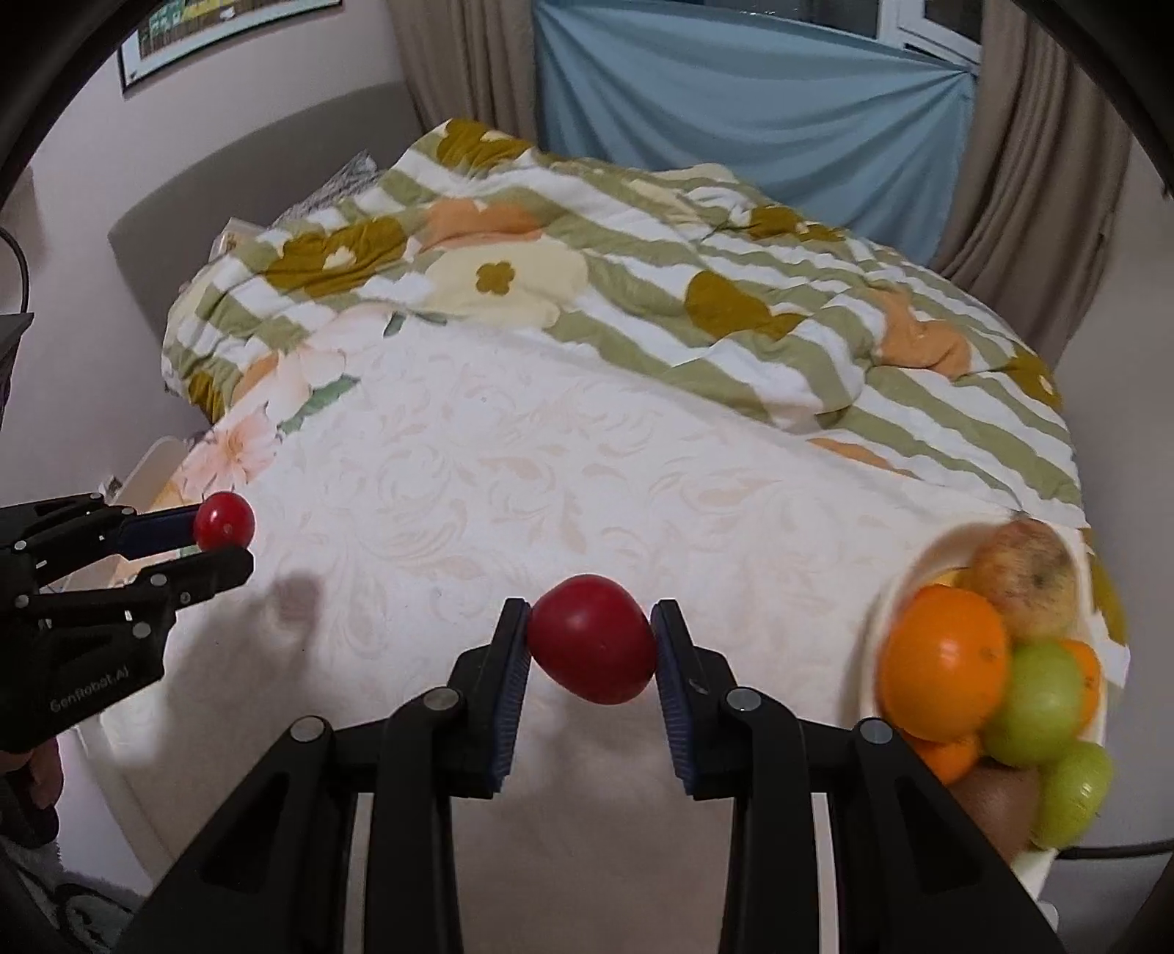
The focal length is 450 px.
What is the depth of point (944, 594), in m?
0.12
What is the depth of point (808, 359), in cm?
46.1
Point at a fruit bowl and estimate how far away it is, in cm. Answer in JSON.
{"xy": [952, 551], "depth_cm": 17.5}
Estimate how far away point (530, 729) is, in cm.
16.6
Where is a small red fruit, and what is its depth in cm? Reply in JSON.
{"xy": [588, 634], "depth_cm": 10.4}
